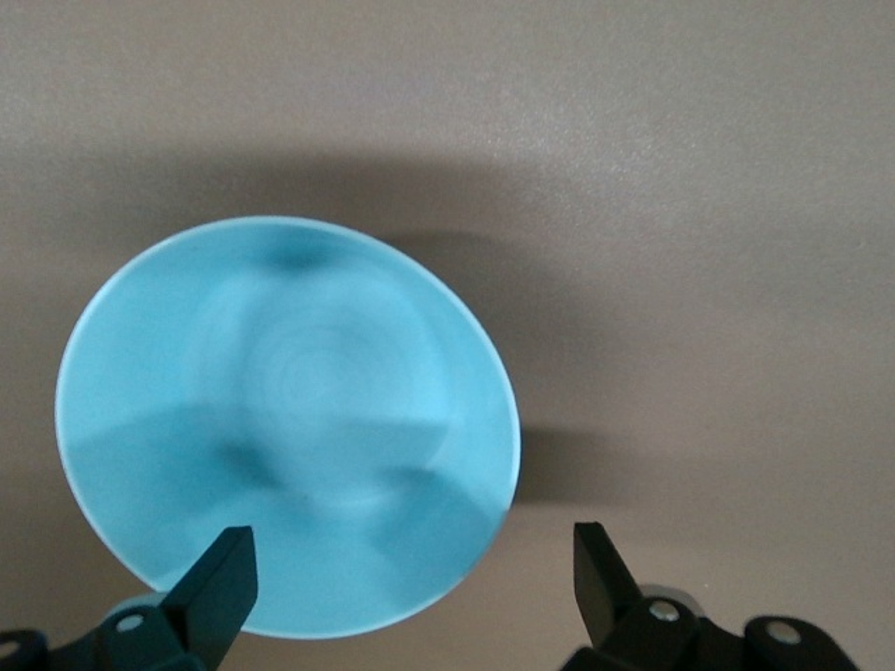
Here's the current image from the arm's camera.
> distance left right from fingers to the blue bowl at pixel [274, 376]?
Approximately 4.7 centimeters left.
> Along the approach direction, how far is the blue bowl at pixel [274, 376] past the fingertips?
2.1 centimeters or so.
> In the gripper's camera frame: up or down to point at the blue bowl at pixel [274, 376]?
Go up.
